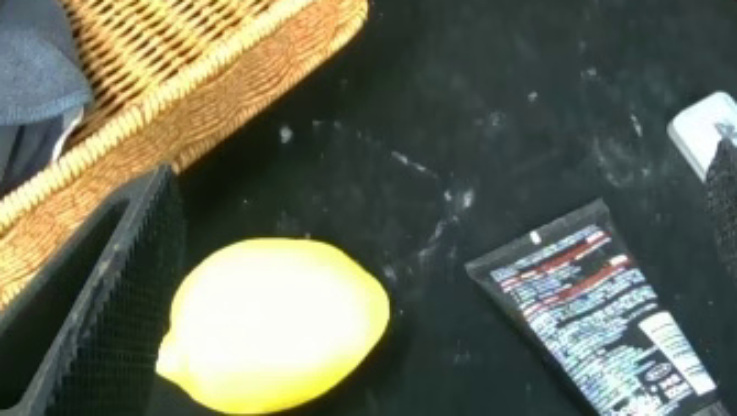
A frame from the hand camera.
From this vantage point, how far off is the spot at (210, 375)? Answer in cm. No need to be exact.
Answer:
Roughly 25 cm
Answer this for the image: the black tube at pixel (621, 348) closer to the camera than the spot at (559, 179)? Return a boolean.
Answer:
True
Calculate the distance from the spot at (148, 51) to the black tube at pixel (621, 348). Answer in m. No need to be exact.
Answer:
Roughly 0.25 m
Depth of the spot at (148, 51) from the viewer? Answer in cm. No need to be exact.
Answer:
Roughly 33 cm
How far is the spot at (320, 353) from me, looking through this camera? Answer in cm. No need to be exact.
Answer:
Roughly 26 cm
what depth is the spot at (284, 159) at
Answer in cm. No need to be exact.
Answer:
Roughly 33 cm
